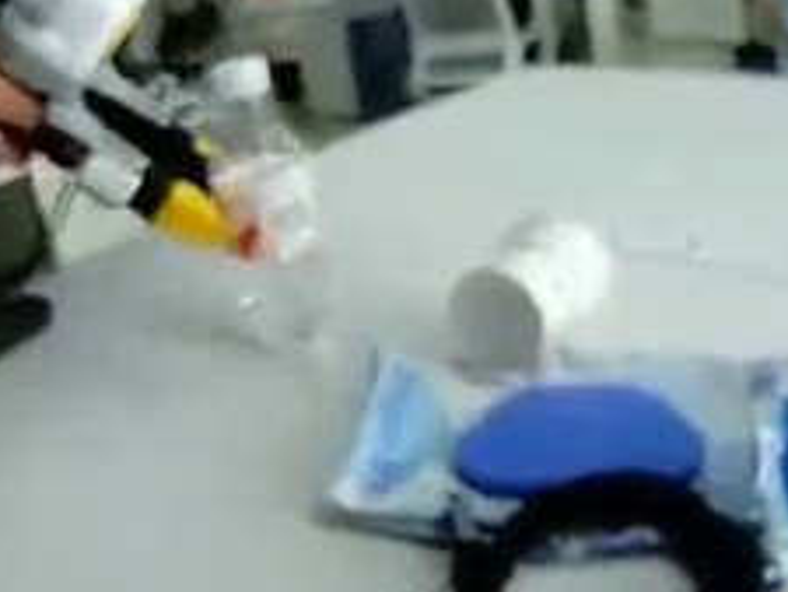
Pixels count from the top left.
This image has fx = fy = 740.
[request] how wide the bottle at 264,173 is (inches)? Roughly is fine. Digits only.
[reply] 2
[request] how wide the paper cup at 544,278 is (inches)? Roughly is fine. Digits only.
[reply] 2
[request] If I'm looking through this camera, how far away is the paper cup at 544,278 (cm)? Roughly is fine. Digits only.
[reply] 35
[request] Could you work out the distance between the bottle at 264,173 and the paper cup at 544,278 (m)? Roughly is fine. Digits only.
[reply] 0.17
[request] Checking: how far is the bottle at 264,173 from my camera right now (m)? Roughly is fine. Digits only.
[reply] 0.42
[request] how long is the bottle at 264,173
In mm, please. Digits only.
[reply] 179
